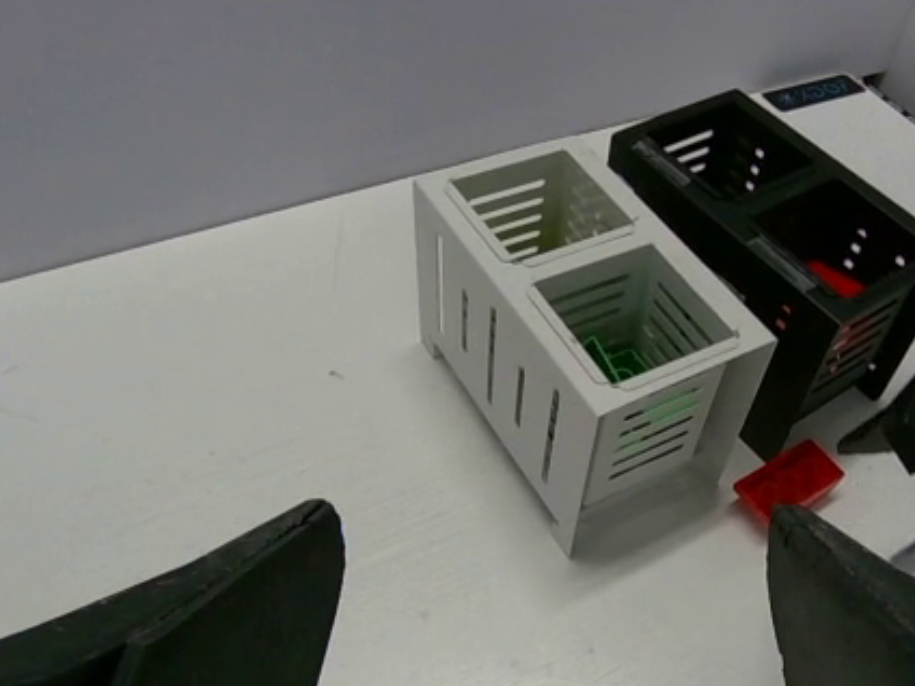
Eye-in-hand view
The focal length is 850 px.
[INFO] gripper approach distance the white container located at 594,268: 262 mm
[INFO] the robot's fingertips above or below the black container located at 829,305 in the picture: below
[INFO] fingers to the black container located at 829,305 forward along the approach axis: 244 mm
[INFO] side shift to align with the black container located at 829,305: right: 131 mm
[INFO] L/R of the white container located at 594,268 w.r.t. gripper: right
